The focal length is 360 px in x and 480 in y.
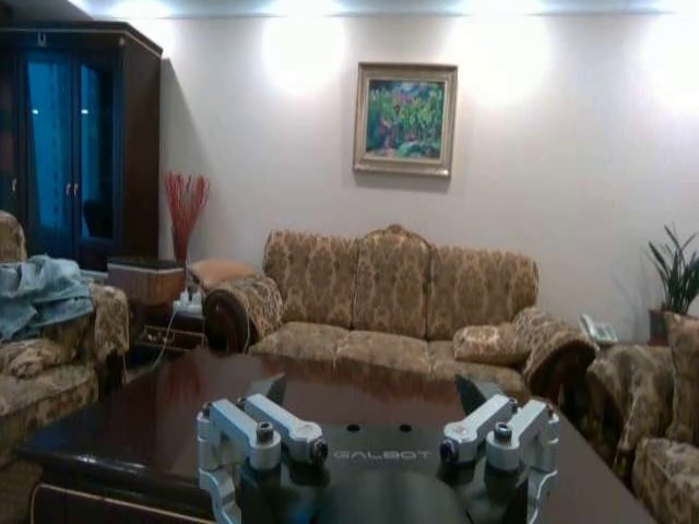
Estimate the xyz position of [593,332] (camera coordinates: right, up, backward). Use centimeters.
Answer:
(163.0, -32.7, -237.4)

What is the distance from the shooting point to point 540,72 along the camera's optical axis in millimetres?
2645

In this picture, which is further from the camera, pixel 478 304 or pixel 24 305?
pixel 478 304

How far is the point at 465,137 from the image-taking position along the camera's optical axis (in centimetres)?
275.2

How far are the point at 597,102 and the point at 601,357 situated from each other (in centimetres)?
165.8

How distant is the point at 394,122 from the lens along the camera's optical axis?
2.83m

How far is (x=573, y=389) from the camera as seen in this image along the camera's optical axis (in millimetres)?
1877

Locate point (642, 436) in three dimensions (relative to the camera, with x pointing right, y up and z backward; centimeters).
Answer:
(122.4, -53.1, -147.9)

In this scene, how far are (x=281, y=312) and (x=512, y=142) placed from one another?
2002mm

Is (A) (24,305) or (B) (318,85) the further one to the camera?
(B) (318,85)

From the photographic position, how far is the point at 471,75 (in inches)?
107.10

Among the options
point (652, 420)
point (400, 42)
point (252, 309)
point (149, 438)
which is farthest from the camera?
point (400, 42)

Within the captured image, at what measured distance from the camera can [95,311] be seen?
1691 mm

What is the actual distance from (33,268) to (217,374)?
3.089ft

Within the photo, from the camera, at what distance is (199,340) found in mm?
2321

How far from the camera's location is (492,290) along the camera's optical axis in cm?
245.4

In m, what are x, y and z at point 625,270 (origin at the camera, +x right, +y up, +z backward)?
(2.046, -0.013, -2.632)

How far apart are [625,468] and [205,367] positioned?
1.87 metres

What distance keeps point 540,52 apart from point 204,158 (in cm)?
278.1

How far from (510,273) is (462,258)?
0.33m

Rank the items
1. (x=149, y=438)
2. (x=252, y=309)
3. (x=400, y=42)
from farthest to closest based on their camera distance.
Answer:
(x=400, y=42) → (x=252, y=309) → (x=149, y=438)

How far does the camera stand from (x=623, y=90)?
8.421 feet

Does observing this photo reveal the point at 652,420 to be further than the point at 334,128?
No
